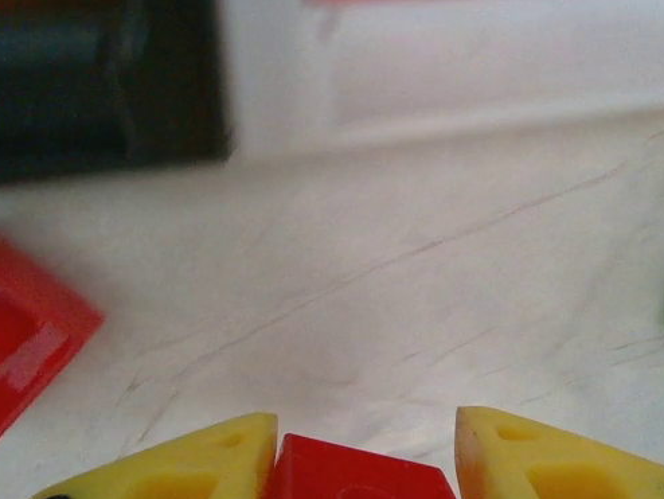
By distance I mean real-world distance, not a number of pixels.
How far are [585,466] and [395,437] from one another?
0.234ft

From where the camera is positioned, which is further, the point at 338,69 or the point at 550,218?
the point at 550,218

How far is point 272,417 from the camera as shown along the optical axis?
0.287 ft

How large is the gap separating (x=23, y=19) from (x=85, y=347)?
0.230 feet

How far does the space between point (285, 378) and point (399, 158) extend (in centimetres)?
6.0

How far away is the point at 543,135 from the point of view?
0.441 feet

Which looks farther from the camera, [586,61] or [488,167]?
[488,167]

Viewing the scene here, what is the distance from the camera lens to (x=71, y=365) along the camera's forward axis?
0.385ft

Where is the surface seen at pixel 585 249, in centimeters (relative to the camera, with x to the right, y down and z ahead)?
(6.9, 0.0, 14.0)

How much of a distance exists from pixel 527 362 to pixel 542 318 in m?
0.013

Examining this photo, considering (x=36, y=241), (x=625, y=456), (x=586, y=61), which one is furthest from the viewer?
(x=36, y=241)

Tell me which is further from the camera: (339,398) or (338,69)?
(339,398)

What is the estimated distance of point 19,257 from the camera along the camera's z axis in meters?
0.108

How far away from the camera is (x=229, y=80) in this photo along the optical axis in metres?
0.074

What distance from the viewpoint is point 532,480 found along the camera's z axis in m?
0.067

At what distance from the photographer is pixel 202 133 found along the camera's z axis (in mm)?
81

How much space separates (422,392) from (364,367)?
1.7cm

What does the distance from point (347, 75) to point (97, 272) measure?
0.233ft

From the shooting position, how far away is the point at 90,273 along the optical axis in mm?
116

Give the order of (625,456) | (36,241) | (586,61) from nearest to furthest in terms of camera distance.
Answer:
(625,456)
(586,61)
(36,241)

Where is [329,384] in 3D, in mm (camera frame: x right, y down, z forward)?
(0, 33, 130)

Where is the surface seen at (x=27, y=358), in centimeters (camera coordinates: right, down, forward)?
(-5.2, 1.9, 9.4)

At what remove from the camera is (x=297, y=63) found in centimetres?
7.6
